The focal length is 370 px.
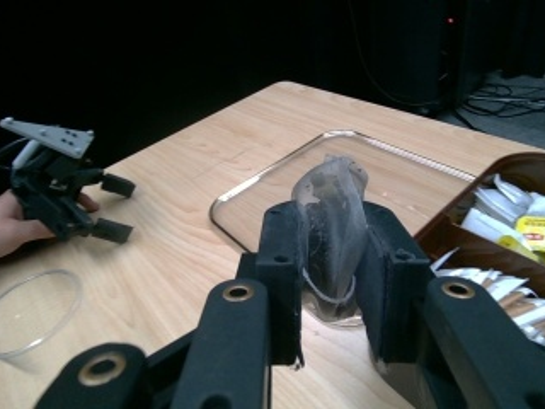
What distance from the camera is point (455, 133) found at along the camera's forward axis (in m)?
0.50

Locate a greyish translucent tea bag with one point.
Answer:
(326,195)

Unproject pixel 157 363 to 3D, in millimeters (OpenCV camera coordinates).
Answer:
(-19, 27, 64)

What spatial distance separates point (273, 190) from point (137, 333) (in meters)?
0.23

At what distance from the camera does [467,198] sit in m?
0.32

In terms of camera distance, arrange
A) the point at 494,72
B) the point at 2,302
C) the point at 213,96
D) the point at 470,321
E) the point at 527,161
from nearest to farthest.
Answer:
1. the point at 470,321
2. the point at 527,161
3. the point at 2,302
4. the point at 213,96
5. the point at 494,72

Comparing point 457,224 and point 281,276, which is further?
point 457,224

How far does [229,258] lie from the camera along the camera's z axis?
1.292 feet

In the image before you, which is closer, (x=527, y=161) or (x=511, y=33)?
(x=527, y=161)

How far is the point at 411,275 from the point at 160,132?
1.33m

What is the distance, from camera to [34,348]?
35.2 cm

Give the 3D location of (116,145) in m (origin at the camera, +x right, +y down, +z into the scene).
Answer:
(-0.497, -0.188, 1.210)

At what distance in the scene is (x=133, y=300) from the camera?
374 mm

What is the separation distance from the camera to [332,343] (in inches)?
11.68

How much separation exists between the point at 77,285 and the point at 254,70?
1282 millimetres

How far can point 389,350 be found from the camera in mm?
79

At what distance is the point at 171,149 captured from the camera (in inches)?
23.86

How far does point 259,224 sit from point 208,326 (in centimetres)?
36.5
